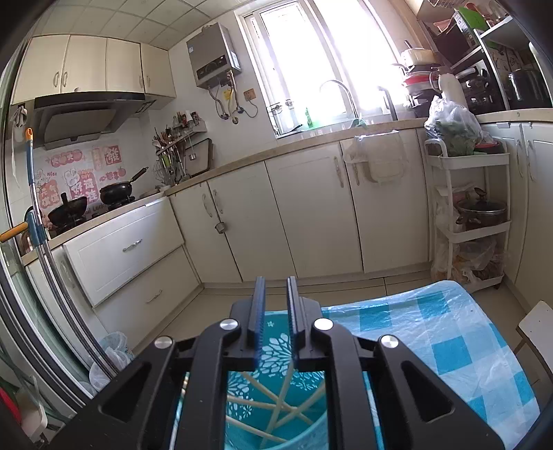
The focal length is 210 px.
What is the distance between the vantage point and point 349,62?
1.124m

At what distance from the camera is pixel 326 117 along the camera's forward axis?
4.381ft

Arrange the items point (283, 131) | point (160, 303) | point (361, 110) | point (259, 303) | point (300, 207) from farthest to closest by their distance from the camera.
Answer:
point (283, 131) > point (361, 110) > point (160, 303) > point (300, 207) > point (259, 303)

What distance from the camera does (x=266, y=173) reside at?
1.013 meters

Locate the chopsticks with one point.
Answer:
(273,408)

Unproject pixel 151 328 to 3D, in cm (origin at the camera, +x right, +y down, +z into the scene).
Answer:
(-73.9, 56.8, 100.1)

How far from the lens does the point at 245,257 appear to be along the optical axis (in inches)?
48.94

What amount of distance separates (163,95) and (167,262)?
1.427 metres

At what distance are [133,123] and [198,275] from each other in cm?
154.8

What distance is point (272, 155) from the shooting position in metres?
0.976

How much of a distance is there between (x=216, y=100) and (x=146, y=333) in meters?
1.733

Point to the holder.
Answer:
[311,426]

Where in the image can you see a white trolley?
(467, 215)

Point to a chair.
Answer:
(536, 329)

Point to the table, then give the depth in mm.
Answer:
(432, 329), 239 mm

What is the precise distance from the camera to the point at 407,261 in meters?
0.937

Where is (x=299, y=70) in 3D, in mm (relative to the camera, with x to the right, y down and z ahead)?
(171, -1226, 1266)

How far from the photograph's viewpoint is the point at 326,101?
129.5cm

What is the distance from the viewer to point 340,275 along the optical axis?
1.102 metres

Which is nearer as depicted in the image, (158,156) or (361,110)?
(361,110)

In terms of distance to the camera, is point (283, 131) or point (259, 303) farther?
point (283, 131)

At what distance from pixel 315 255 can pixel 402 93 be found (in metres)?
1.314
